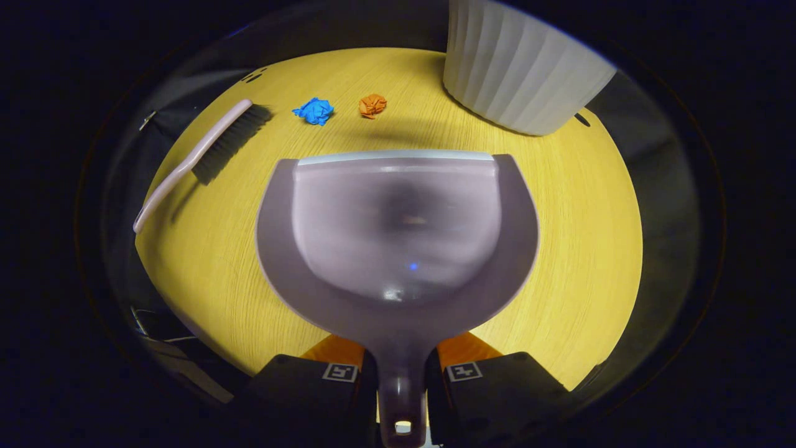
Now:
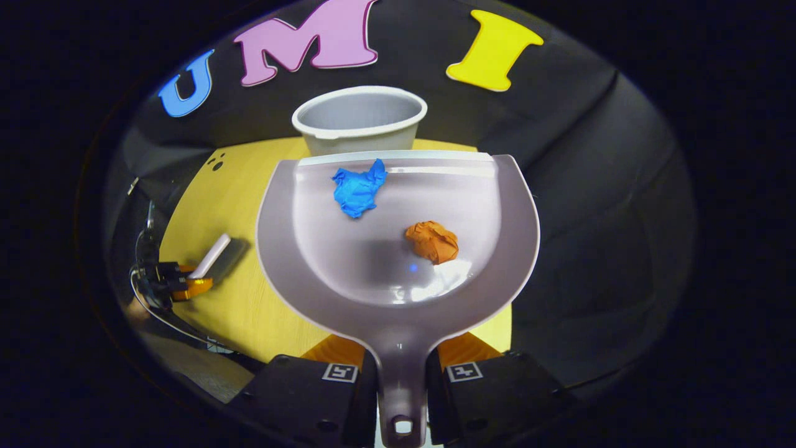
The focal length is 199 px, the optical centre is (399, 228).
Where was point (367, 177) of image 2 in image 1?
moved
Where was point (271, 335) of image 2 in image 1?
[251, 319]
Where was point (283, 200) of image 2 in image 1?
moved
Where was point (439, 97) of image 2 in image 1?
out of view
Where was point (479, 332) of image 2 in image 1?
[605, 333]
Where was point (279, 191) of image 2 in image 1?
moved
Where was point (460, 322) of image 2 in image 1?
on the gripper
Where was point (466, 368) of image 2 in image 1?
on the gripper
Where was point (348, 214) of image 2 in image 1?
moved
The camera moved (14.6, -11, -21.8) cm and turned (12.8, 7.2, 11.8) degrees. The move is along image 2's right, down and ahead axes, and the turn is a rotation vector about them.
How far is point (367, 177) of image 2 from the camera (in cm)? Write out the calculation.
In image 1: it moved, so can't triangulate
Depth by eye ≈ 15.8 cm
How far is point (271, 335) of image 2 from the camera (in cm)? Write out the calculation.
In image 1: (251, 319)
Lens distortion: too large to triangulate
Depth by eye ≈ 30.4 cm
